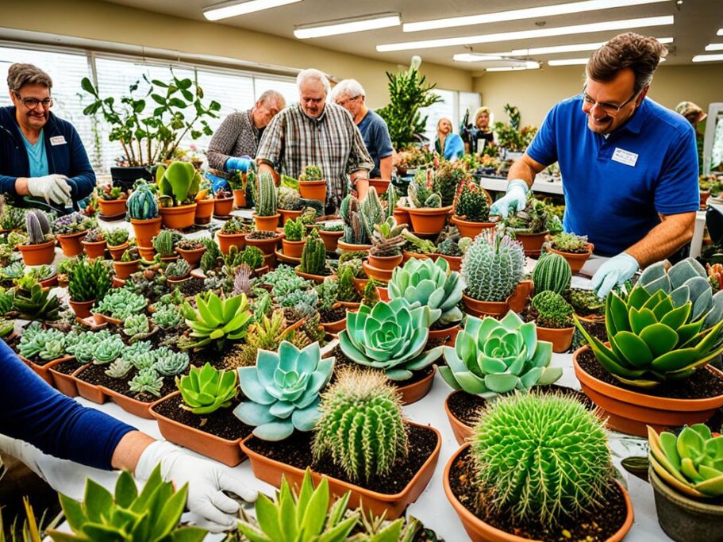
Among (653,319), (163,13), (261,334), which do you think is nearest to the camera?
(653,319)

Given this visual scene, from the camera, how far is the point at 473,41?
9660 millimetres

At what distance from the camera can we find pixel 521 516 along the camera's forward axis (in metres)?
0.69

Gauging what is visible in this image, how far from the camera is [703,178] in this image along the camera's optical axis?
7.40 m

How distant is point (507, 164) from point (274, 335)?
6.72 meters

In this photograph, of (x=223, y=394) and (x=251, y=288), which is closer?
(x=223, y=394)

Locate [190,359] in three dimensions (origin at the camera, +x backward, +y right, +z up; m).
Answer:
(-1.27, -0.47, -0.25)

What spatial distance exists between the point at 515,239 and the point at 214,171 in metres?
2.82

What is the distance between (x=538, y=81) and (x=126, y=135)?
15.0 metres

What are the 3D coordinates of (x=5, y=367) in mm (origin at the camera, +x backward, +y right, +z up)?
(-891, -702, -191)

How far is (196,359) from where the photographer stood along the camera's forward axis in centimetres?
127

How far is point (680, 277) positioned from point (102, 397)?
1.42m

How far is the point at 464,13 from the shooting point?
284 inches

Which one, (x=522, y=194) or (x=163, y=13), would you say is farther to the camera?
(x=163, y=13)

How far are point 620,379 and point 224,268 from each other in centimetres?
141

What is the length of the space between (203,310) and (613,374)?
0.98 m

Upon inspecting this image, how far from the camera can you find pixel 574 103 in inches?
91.3

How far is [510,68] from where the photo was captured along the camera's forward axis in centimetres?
1449

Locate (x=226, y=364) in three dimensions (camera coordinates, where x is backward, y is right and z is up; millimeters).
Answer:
(-1211, -356, -247)

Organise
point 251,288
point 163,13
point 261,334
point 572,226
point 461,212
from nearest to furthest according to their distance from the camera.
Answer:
point 261,334 < point 251,288 < point 461,212 < point 572,226 < point 163,13

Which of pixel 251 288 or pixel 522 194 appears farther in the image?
pixel 522 194

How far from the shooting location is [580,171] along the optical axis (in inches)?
91.7

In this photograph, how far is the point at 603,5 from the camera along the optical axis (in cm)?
645
